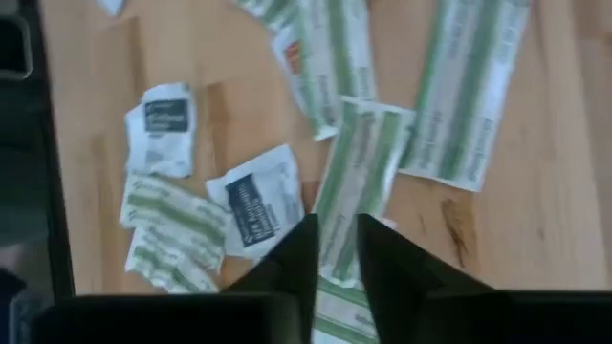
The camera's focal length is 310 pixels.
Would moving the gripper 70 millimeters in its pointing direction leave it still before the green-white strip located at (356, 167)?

no

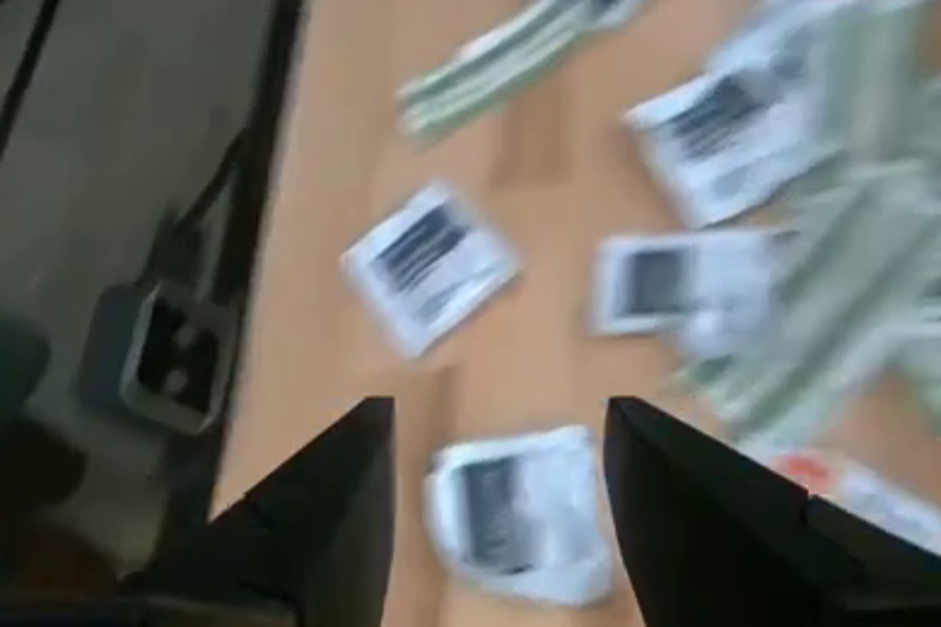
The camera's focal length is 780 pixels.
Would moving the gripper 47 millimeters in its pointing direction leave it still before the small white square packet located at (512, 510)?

yes

